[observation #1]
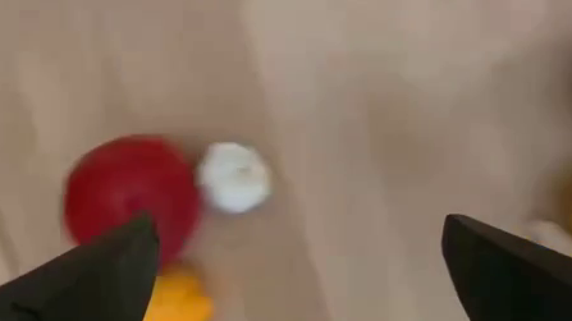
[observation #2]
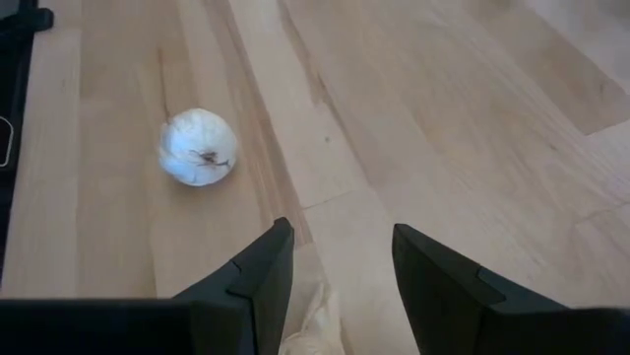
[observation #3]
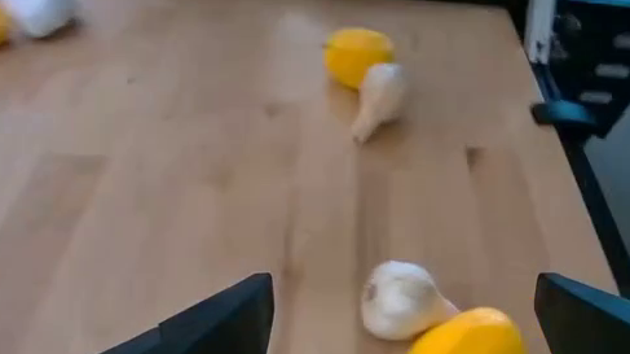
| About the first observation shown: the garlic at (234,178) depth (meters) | 0.200 |
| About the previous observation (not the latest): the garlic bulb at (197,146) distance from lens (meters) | 0.180 |
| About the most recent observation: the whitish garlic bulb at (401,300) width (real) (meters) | 0.048 |
